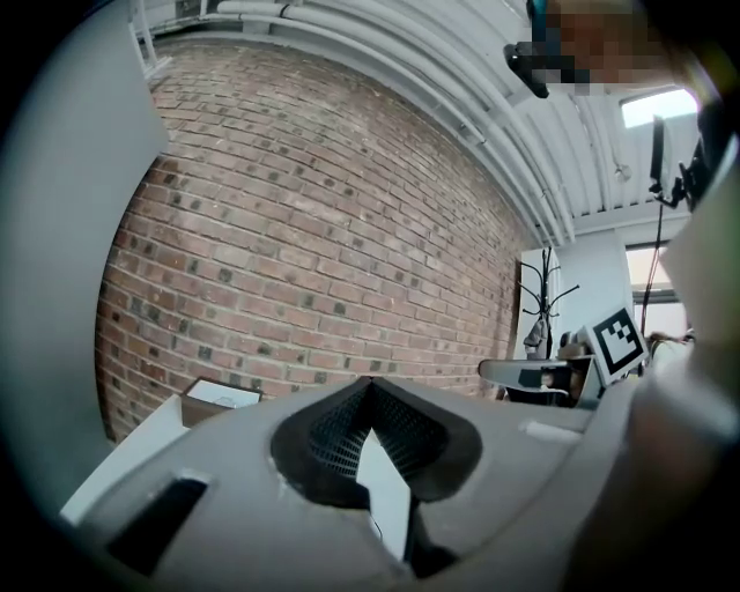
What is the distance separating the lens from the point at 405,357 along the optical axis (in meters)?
0.671

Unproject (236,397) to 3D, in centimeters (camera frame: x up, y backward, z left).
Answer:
(-28.6, -36.4, 36.5)

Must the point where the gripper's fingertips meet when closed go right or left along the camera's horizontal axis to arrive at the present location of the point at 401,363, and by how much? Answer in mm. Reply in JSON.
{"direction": "right", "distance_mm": 117}

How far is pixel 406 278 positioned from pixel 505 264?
1.001 metres

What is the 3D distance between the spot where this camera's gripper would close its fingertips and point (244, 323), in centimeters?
48.9

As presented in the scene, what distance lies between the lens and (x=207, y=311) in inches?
15.14

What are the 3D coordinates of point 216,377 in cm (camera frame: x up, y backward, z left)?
(-24.9, -38.2, 44.8)

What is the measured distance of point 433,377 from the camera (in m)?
0.739

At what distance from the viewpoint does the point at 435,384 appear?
0.744 metres

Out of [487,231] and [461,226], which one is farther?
[487,231]

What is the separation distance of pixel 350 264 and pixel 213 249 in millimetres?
430

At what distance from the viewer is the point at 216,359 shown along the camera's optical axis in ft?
1.270

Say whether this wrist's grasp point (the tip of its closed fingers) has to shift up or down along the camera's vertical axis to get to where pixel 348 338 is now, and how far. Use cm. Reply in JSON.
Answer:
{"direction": "down", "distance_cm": 10.0}

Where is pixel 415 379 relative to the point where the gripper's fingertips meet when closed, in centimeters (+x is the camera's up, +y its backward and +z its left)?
(-32.3, -58.2, -18.6)

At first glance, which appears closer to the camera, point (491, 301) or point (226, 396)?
point (226, 396)

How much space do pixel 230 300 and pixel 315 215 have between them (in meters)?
0.365

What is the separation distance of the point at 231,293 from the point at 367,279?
1.402 feet

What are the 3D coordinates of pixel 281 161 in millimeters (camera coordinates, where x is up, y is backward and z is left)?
(450, -478, 305)

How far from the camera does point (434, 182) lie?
0.798 meters

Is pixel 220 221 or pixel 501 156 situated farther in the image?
pixel 501 156

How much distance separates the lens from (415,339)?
69.8 centimetres

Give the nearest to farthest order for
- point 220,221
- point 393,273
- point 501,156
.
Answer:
point 220,221 < point 393,273 < point 501,156

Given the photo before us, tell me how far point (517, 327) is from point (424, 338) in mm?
1107

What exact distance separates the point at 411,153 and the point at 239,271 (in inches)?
36.36

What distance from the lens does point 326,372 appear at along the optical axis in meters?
0.531

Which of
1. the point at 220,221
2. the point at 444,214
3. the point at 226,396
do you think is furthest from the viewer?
the point at 444,214

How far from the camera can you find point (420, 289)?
0.716 meters
